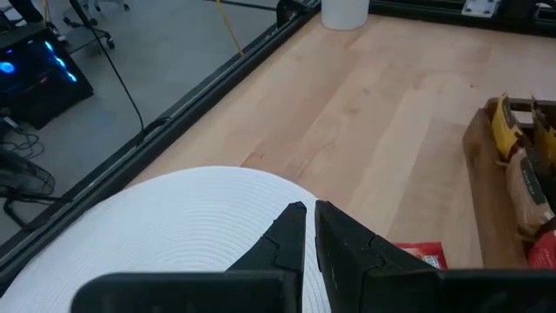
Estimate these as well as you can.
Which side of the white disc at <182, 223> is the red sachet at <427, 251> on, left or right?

right

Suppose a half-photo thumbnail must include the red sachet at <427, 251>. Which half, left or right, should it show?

right

